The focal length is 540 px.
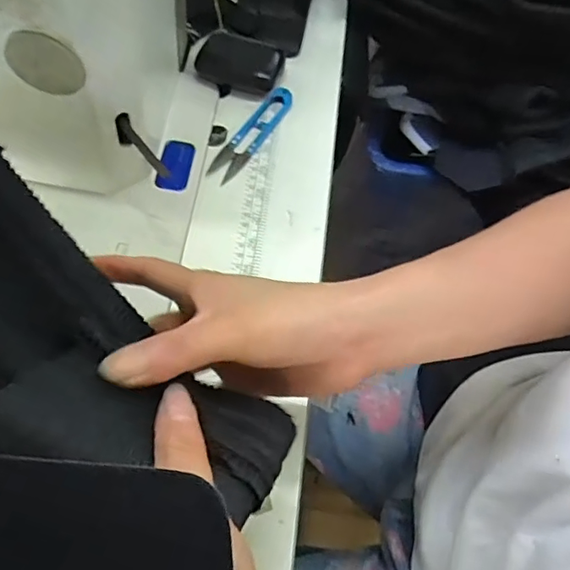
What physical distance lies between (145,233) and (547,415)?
0.33 meters

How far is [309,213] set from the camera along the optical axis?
464 millimetres

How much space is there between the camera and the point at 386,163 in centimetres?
73.9

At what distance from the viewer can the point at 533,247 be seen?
30.7cm

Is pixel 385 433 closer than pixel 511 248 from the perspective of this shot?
No

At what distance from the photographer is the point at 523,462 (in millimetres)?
272

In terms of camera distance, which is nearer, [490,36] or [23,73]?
[23,73]

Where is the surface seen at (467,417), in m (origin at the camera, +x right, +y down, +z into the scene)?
(0.154, 0.112, 0.455)

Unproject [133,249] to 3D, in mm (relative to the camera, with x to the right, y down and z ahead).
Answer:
(-126, -30, 445)

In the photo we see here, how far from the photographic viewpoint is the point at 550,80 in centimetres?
57.6

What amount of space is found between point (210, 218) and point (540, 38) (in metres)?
0.37

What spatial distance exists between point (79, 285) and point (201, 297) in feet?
0.26

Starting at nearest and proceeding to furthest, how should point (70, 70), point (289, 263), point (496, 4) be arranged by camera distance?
point (70, 70) < point (289, 263) < point (496, 4)

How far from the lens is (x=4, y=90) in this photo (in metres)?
0.37

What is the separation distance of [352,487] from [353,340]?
383 mm

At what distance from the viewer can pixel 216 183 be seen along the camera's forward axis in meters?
0.48

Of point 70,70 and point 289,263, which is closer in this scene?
point 70,70

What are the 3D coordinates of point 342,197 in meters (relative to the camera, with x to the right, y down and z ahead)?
(0.091, -0.139, 0.852)

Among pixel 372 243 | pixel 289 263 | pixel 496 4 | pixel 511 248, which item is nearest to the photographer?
pixel 511 248

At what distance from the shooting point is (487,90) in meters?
0.62

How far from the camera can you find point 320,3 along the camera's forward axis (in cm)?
60.5

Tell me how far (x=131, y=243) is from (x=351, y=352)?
25.4 cm
